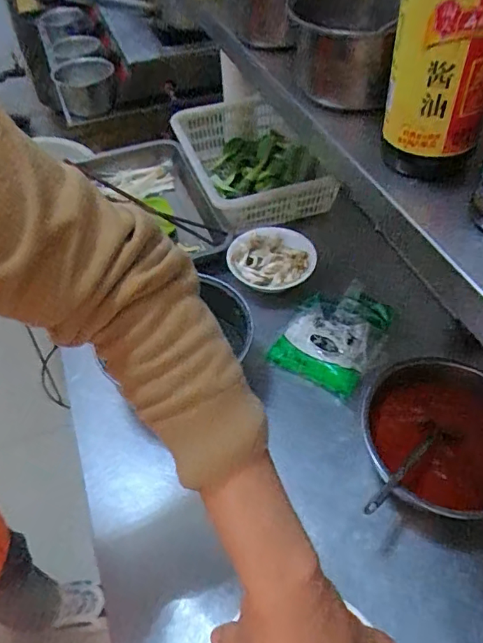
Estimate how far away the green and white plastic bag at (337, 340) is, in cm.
75.7
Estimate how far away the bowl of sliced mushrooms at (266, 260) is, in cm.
84.6
